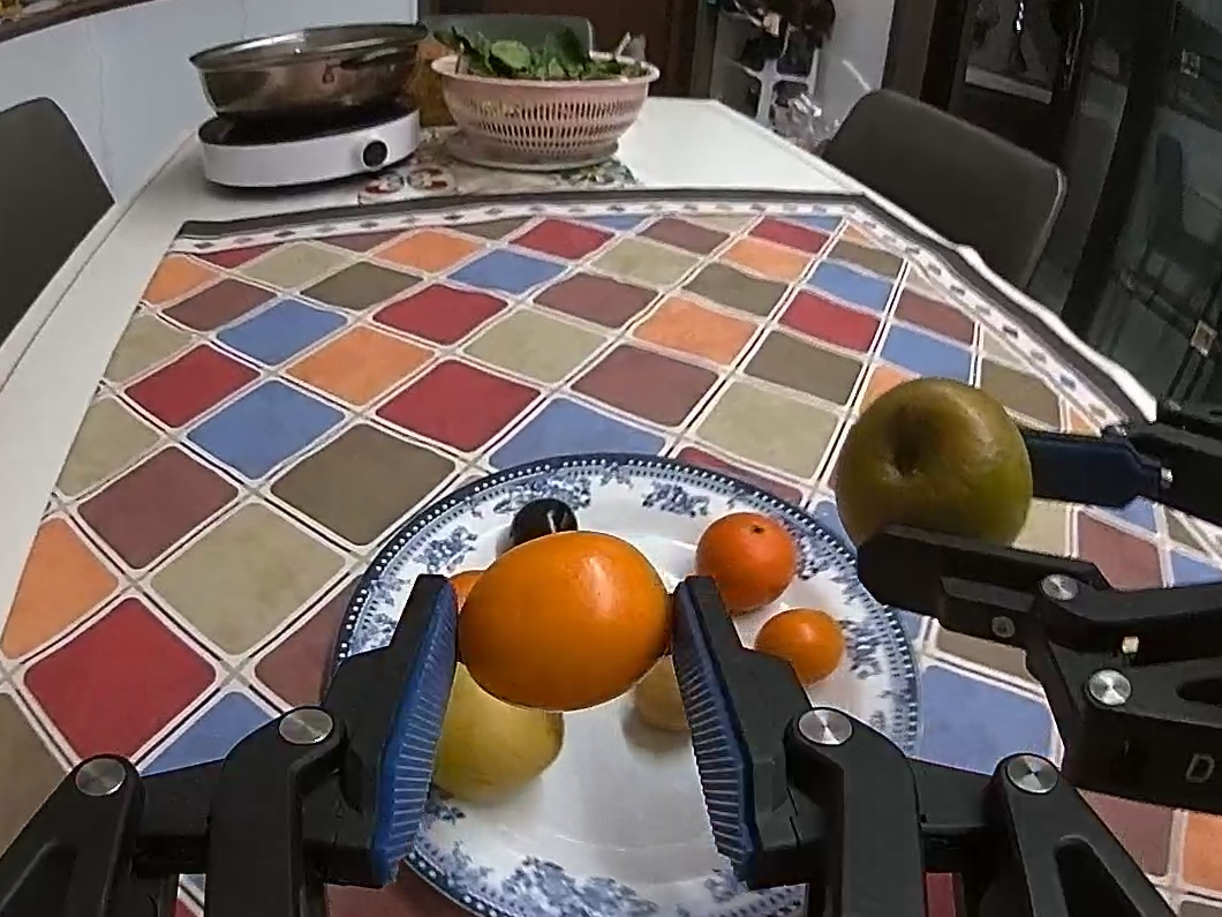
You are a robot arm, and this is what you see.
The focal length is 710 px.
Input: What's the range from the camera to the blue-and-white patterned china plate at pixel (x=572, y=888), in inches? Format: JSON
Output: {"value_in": 7.0}
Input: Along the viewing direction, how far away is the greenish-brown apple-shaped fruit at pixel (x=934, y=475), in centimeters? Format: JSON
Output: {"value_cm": 13.5}
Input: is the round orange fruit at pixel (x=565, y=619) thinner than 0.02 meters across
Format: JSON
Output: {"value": false}
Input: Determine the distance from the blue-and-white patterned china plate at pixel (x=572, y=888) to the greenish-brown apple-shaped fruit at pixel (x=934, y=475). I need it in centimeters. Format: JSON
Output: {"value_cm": 15.5}
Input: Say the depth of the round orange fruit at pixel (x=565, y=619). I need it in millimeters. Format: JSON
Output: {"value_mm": 104}
